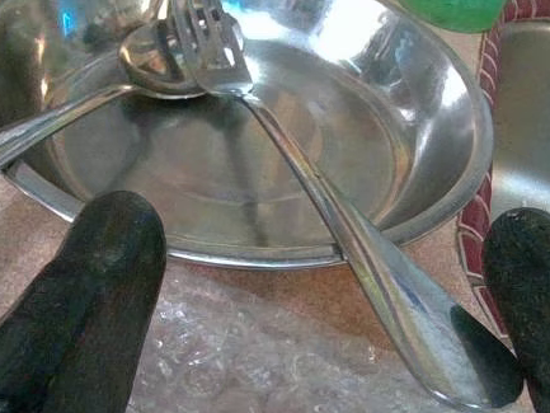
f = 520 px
How far off is the round steel bowl seen at (219, 109) from whoever took this picture? Tell me briefly. -> About 19.1 cm from the camera.
what is distance of the metal fork seen at (372, 256) to the camera
Tell me briefly. -> 11.0 cm, roughly.
Along the camera's depth axis, how much farther is pixel (323, 341) than pixel (53, 313)? Answer in a sentence. -> That's about 5.6 cm.
